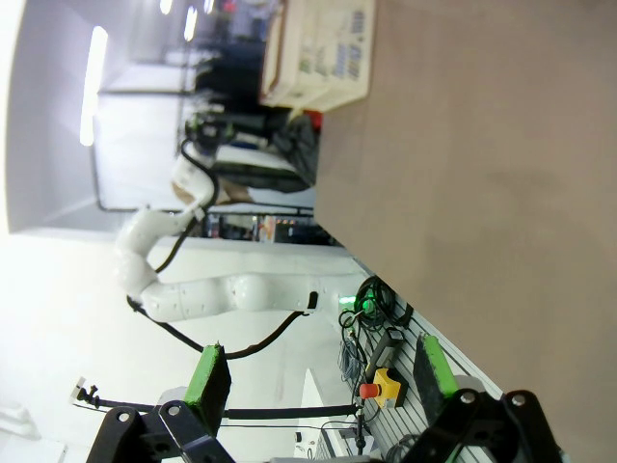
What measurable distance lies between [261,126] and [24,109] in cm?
140.6

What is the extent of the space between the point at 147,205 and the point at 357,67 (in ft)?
5.893

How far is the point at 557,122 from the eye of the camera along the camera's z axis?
26.1cm

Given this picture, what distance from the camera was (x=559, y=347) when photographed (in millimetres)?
251

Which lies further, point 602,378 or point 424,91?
point 424,91

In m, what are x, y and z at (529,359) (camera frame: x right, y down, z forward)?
(0.214, 0.115, 0.286)

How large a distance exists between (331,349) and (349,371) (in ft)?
3.264

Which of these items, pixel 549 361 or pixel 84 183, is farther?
pixel 84 183

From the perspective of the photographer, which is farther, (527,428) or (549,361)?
(549,361)

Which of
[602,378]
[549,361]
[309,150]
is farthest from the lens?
[309,150]

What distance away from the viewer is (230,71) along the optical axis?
5.116 ft

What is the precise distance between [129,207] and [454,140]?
2106 millimetres

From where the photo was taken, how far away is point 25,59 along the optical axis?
1.366 metres

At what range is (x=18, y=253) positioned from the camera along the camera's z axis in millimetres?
1481

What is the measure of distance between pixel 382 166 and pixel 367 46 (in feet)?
0.936

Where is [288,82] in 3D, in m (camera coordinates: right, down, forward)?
(-0.041, -0.322, 0.680)

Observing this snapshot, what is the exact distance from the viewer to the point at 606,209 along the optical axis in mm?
213

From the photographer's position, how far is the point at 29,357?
1.635 m

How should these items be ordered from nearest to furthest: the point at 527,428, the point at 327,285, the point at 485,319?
the point at 527,428 < the point at 485,319 < the point at 327,285

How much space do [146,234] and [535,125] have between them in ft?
3.014

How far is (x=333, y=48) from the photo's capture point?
679 millimetres

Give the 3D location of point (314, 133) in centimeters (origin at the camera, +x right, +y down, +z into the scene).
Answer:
(2.8, -48.7, 157.7)

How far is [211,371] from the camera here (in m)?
0.122
